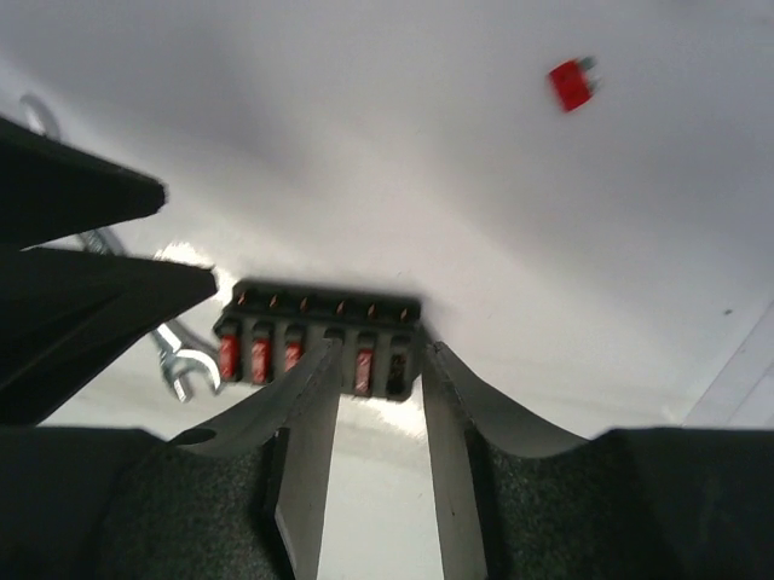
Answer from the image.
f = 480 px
How far ahead of the fingertips is the wrench @ (186, 353), measured along the gripper's pointing direction, in cm? 5.3 cm
Should the end effector go left or right so it's aligned with the wrench @ (186, 353)? left
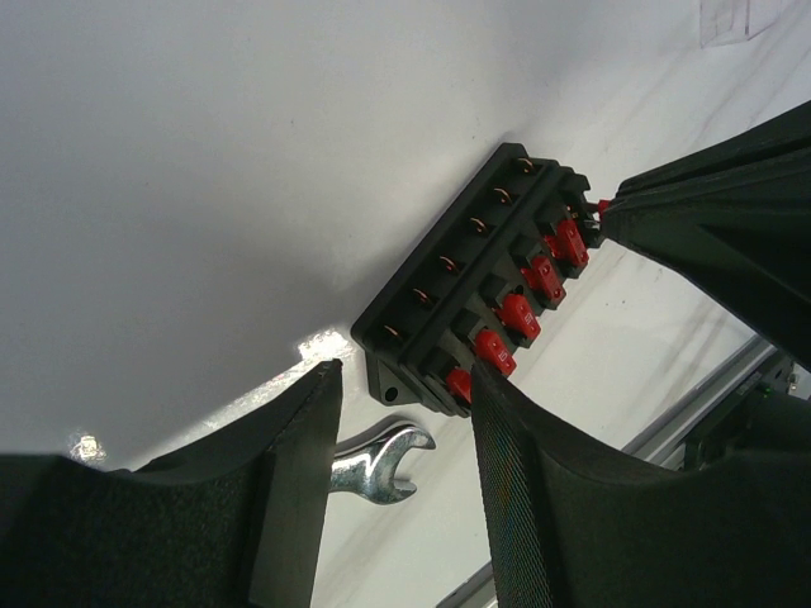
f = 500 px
Should the end effector go left or right so it's aligned with the tiny red fuse @ (458, 380)? right
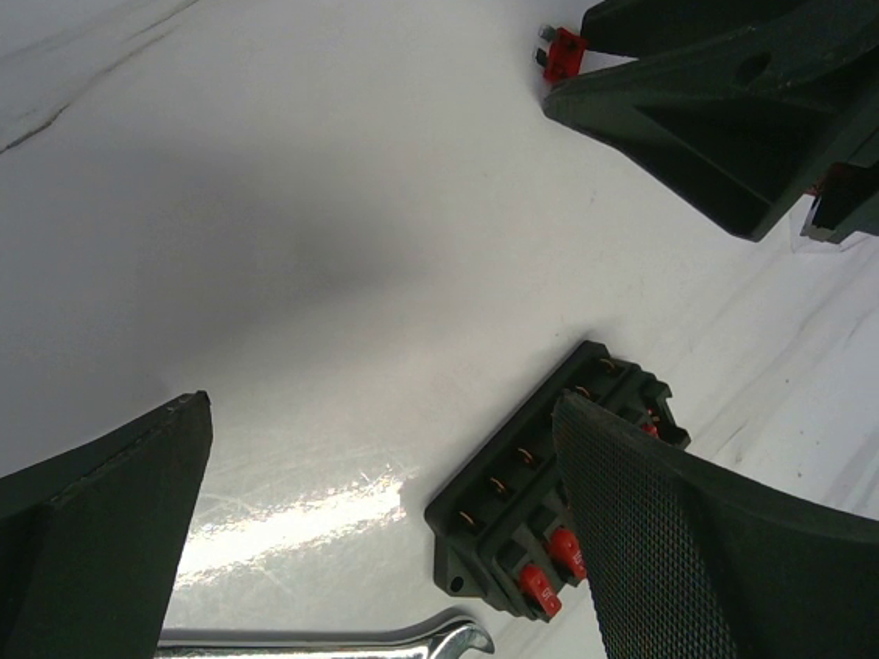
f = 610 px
Should the end effector go left or right so it's aligned with the red fuse @ (534, 582)? right
